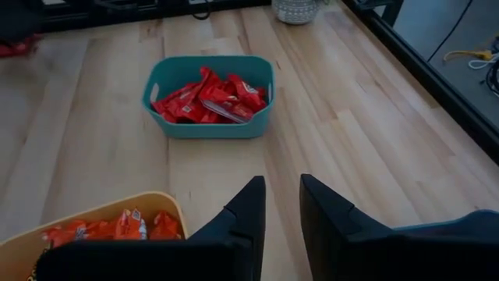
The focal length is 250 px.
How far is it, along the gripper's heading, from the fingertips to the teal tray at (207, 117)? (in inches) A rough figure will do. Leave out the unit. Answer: 8
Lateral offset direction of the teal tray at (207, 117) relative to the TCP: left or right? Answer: left
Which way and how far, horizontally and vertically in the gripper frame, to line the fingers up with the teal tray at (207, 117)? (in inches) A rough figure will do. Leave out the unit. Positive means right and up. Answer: -3, -1
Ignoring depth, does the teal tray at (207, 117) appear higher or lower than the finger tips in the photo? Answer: higher
